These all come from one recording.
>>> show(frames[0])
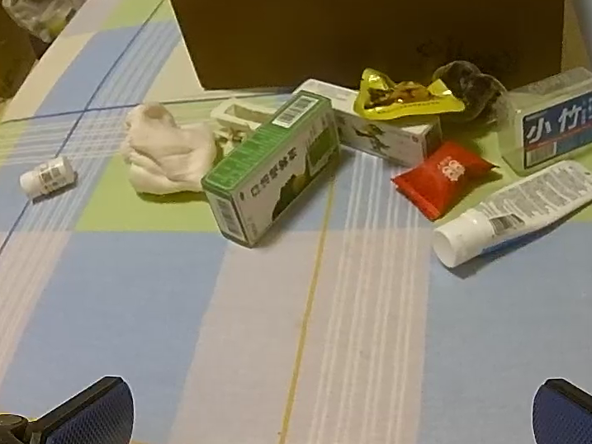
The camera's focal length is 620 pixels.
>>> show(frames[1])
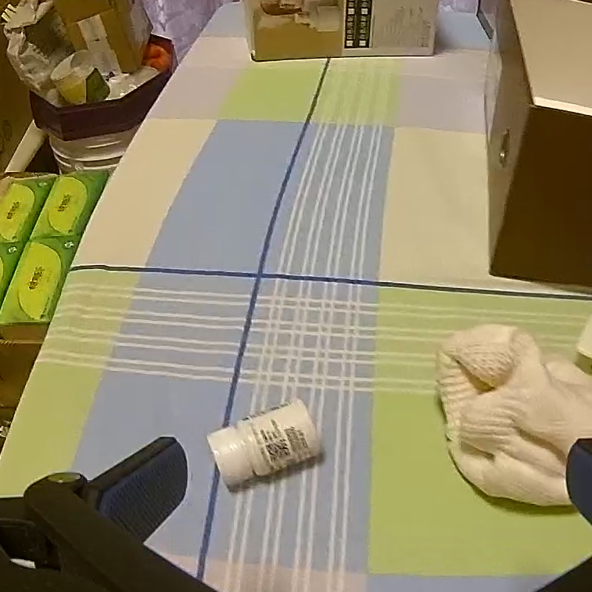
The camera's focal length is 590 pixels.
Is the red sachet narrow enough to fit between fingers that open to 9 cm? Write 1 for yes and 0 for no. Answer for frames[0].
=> 1
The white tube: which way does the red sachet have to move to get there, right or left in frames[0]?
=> Right.
